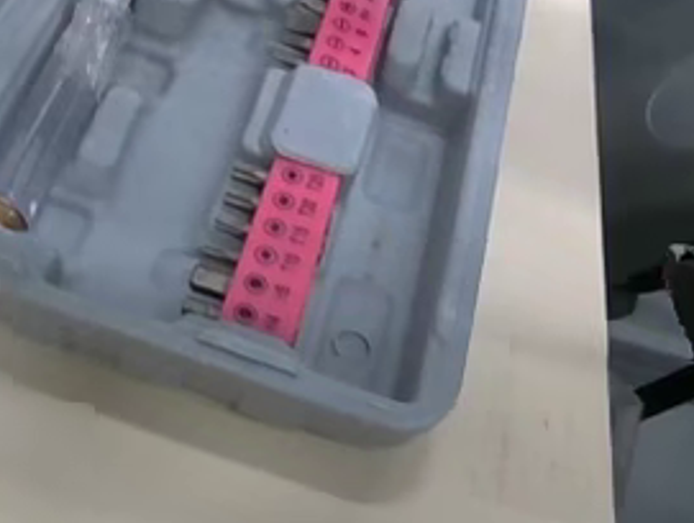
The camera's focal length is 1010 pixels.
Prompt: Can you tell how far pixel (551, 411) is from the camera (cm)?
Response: 23.0

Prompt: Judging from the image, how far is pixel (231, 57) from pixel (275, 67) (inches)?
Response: 0.4

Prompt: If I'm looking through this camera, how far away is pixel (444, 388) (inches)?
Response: 8.0

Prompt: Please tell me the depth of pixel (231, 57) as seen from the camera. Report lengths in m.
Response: 0.249

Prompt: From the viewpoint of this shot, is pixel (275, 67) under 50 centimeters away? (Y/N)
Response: Y

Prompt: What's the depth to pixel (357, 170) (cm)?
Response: 23.2

